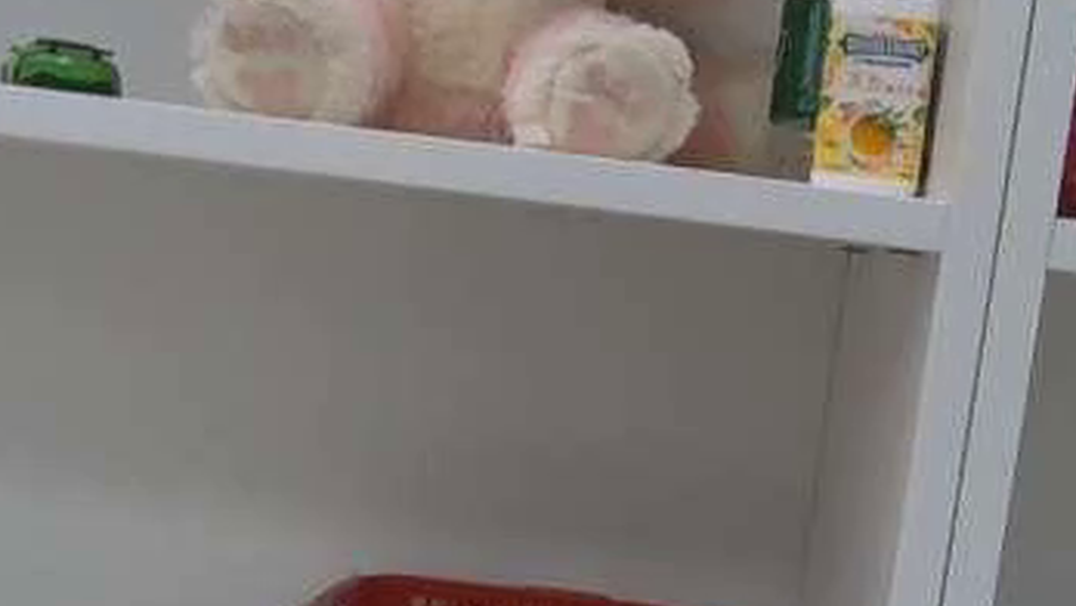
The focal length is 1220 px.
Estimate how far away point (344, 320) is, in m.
0.684
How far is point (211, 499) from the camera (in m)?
0.696
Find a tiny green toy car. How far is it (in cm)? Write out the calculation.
Location: (47, 60)
Endpoints: (9, 58), (119, 71)
Span in the image = sqrt((119 - 9)**2 + (71 - 58)**2) = 111 px
Physical span ~ 4.1 cm
Depth = focal length * physical span / span in the image = 1220 * 4.1 / 111 = 45.1 cm
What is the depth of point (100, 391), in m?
0.690
